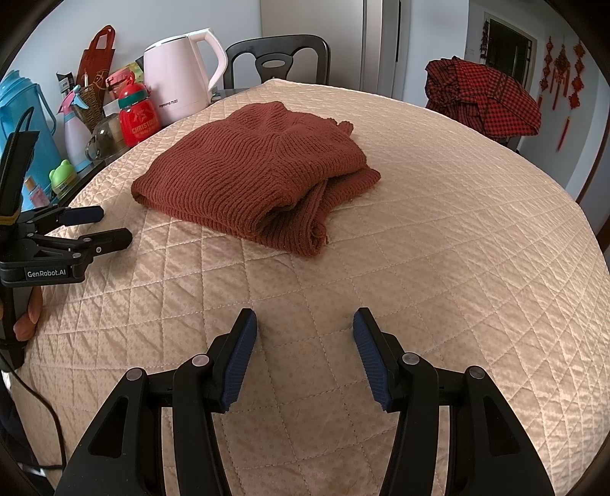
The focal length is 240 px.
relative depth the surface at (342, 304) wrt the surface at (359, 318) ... 0.8 in.
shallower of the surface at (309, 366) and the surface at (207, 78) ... The surface at (309, 366).
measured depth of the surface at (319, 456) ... 3.0 in.
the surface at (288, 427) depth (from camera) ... 3.4 in.
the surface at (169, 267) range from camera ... 5.7 in.
